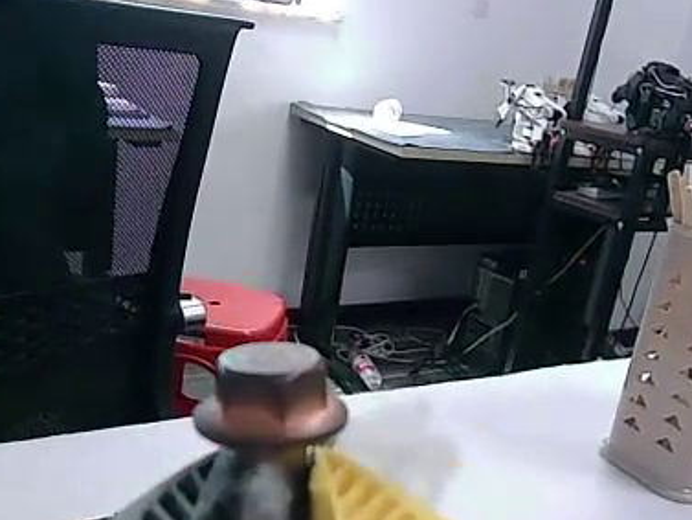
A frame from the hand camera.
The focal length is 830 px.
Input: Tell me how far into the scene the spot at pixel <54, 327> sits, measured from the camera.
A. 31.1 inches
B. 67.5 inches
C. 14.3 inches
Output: A
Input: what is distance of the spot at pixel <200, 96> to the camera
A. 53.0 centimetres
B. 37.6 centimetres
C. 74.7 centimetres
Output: C
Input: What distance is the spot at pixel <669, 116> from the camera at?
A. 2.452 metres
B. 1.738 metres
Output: B
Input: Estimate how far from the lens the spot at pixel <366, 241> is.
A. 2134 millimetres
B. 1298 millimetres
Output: A
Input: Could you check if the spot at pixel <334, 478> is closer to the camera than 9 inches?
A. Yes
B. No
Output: A
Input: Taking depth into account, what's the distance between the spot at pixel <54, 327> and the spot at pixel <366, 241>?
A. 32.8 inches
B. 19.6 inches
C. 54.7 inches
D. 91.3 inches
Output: C
